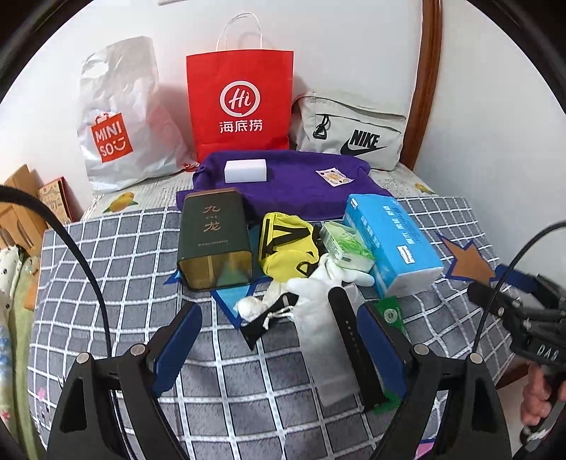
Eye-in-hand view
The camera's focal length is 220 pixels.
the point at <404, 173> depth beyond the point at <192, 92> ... 200 mm
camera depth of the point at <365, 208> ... 285 mm
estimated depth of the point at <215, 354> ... 190 mm
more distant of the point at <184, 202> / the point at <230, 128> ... The point at <230, 128>
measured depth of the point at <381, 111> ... 464 mm
